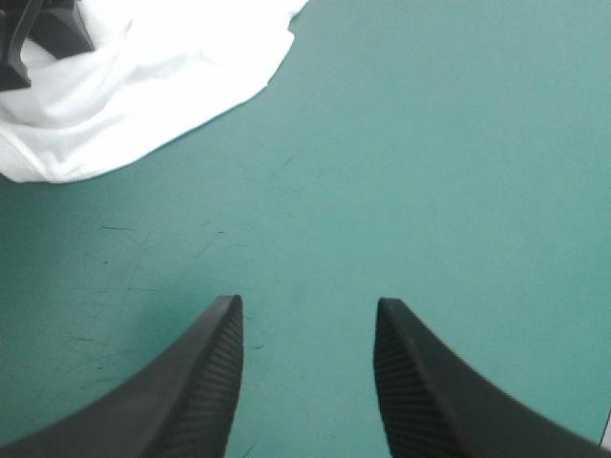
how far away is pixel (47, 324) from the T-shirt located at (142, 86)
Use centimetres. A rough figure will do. 18 centimetres
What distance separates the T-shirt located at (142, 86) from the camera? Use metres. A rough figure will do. 0.36 metres
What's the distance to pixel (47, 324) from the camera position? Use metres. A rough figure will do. 0.33 metres
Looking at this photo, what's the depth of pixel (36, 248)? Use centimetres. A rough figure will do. 33 centimetres
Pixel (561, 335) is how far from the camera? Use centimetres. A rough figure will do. 43 centimetres
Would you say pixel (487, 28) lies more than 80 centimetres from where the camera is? no
